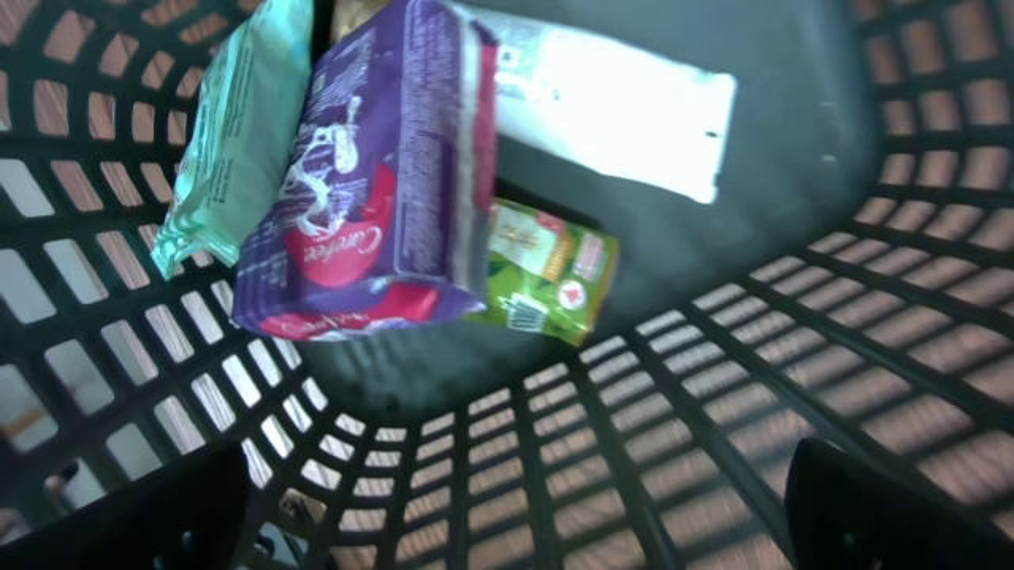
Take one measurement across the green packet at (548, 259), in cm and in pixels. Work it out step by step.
Physical size ≈ 6.3 cm
Edges: (531, 331), (558, 219)
Apparent size = √((558 − 531)² + (331 − 219)²) = 115 px
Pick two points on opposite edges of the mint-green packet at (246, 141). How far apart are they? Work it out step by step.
Physical size ≈ 4.2 cm
Edges: (195, 126), (289, 154)
Apparent size = √((289 − 195)² + (154 − 126)²) = 98 px
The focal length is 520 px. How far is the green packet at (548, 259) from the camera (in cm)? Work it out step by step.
Depth = focal length × physical size / apparent size = 520 × 6.3 / 115 = 28.5 cm
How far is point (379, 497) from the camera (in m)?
0.261
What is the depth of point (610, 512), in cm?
19.5
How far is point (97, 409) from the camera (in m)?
0.179
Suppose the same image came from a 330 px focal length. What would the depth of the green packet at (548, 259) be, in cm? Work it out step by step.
Depth = focal length × physical size / apparent size = 330 × 6.3 / 115 = 18.1 cm
